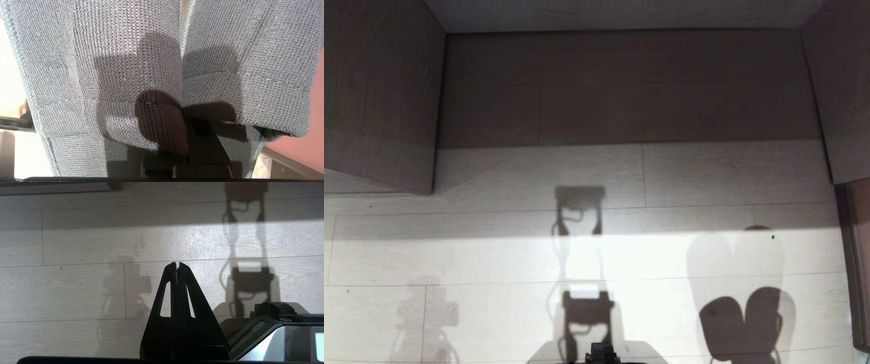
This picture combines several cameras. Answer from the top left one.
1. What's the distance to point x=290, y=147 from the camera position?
about 0.451 metres
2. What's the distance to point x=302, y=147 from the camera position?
about 0.417 metres
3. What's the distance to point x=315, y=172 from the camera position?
about 0.371 metres
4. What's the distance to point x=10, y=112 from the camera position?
about 0.530 metres
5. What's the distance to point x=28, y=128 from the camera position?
about 0.315 metres
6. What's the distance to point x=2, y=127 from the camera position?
about 0.301 metres
